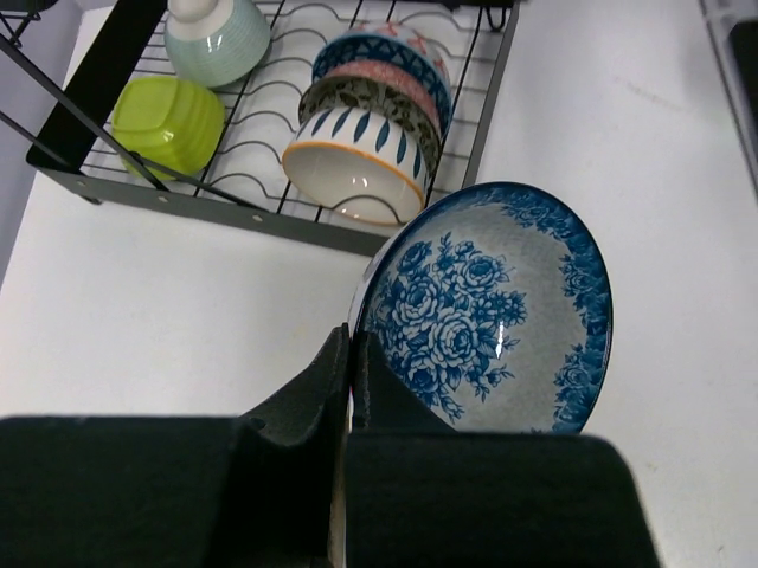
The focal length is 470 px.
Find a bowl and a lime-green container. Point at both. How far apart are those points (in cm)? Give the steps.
Bowl: pixel (488, 310), depth ≈ 19.9 cm
Lime-green container: pixel (167, 117), depth ≈ 40.9 cm
Offset across the image ≈ 28.4 cm
Depth offset = 40.9 - 19.9 = 21.0 cm
Total distance = √(offset across the image² + depth offset²) = √(28.4² + 21.0²) = 35.3 cm
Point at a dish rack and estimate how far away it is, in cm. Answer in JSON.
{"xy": [251, 182], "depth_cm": 43.4}
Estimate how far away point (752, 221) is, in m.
0.355
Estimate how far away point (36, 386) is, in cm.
42.3
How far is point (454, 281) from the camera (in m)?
0.191
